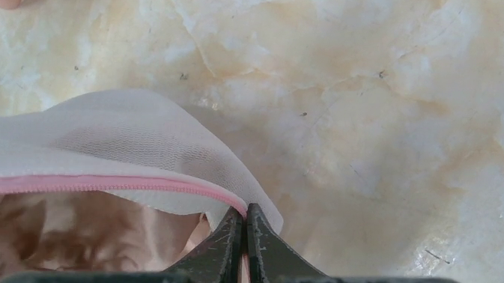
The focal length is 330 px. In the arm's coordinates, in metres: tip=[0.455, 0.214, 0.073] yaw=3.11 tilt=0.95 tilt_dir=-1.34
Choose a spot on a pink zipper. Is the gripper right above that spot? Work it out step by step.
Pink zipper: pixel (26, 183)
Spot straight below the gripper: (276, 202)
Error right in the image ≈ -0.031 m
Error up in the image ≈ 0.013 m
Image right, in the arm's axes = (cos(yaw), sin(yaw)) = (cos(3.11), sin(3.11)) = (-1.000, 0.032)
Image up, in the arm's axes = (-sin(yaw), cos(yaw)) = (-0.032, -1.000)
Move = error right · image right + error up · image up = -0.031 · (-1.000, 0.032) + 0.013 · (-0.032, -1.000) = (0.031, -0.014) m
Target = tip + move = (0.455, 0.214) + (0.031, -0.014) = (0.486, 0.200) m
Distance to move = √(0.031² + (-0.014)²) = 0.034 m
Lined up (within 0.02 m)? 0.034 ≥ 0.02, so no
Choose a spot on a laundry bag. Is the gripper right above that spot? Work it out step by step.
Laundry bag: pixel (116, 144)
Spot straight below the gripper: (276, 202)
Error right in the image ≈ -0.038 m
Error up in the image ≈ 0.028 m
Image right, in the arm's axes = (cos(yaw), sin(yaw)) = (cos(3.11), sin(3.11)) = (-1.000, 0.032)
Image up, in the arm's axes = (-sin(yaw), cos(yaw)) = (-0.032, -1.000)
Move = error right · image right + error up · image up = -0.038 · (-1.000, 0.032) + 0.028 · (-0.032, -1.000) = (0.037, -0.029) m
Target = tip + move = (0.455, 0.214) + (0.037, -0.029) = (0.492, 0.185) m
Distance to move = √(0.037² + (-0.029)²) = 0.047 m
Lined up (within 0.02 m)? 0.047 ≥ 0.02, so no
